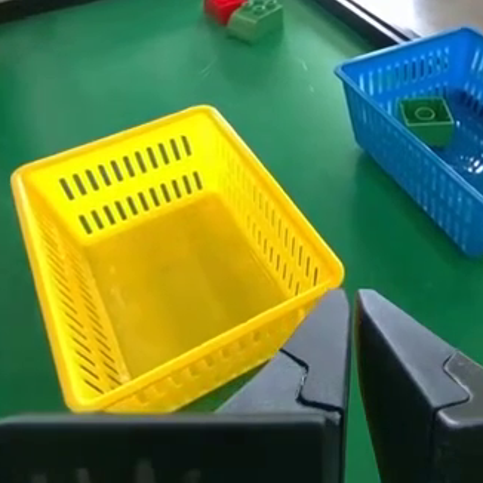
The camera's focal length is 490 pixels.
the yellow basket at (82, 206) est. width	4.4 inches
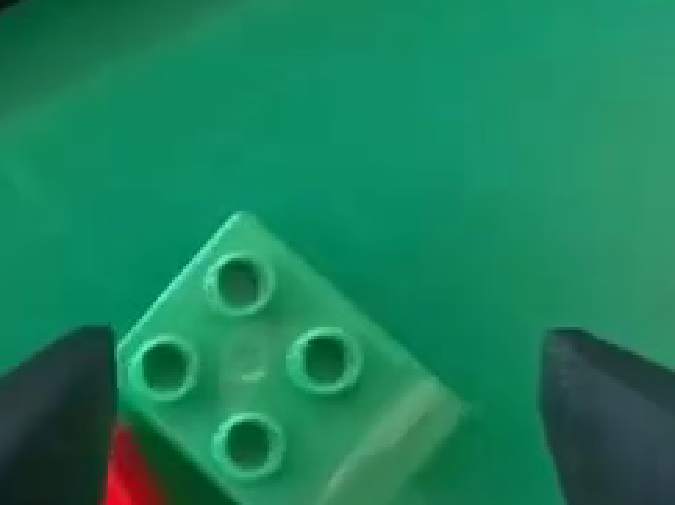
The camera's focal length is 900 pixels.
the green block at (256, 375) est. width	1.3 inches
